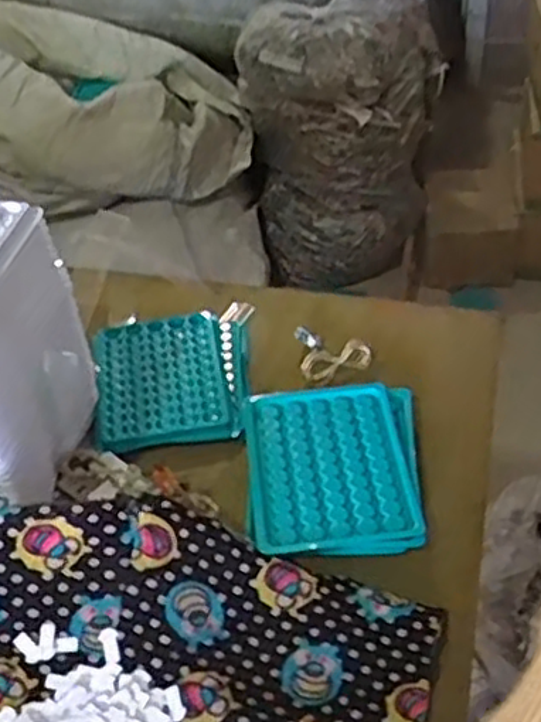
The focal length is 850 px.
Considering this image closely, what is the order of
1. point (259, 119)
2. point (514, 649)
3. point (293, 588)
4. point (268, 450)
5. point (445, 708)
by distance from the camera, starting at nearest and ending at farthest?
point (445, 708), point (293, 588), point (268, 450), point (514, 649), point (259, 119)

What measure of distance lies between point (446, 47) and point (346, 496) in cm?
250.5

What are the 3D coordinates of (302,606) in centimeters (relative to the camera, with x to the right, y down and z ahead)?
(1.7, 13.3, 44.9)

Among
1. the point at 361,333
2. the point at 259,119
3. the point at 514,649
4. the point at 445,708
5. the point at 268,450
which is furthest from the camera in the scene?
the point at 259,119

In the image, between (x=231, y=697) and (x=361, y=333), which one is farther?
(x=361, y=333)

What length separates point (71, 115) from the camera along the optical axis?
1.638m

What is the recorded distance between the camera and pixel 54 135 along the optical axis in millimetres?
1660

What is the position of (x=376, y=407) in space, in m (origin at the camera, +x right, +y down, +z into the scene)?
(0.071, 0.031, 0.562)

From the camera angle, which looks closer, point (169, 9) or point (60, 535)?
point (60, 535)

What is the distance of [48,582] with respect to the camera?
43.7cm

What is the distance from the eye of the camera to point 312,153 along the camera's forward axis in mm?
1813

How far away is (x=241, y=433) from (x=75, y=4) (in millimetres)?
1833

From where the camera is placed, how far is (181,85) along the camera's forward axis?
1.921m

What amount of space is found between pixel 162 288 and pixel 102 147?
108.8 centimetres

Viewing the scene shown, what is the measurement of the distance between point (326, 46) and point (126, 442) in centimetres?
131.1

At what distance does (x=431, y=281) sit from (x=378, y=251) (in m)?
0.135

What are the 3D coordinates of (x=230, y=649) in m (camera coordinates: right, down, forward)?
(-0.021, 0.151, 0.436)

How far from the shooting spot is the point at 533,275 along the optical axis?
1.889 meters

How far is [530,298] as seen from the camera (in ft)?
6.295

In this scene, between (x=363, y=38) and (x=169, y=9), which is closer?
(x=363, y=38)

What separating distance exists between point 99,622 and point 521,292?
1.636 meters

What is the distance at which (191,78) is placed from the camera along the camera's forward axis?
193.8cm

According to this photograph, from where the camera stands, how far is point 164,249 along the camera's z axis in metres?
1.841
